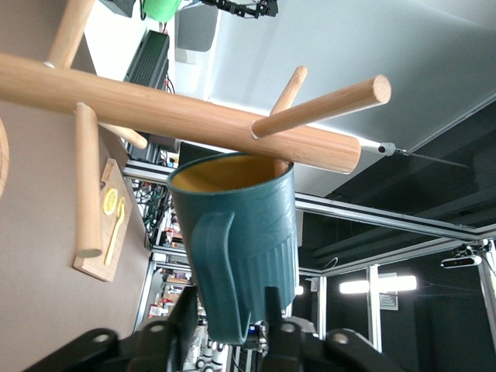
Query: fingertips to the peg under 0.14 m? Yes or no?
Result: Yes
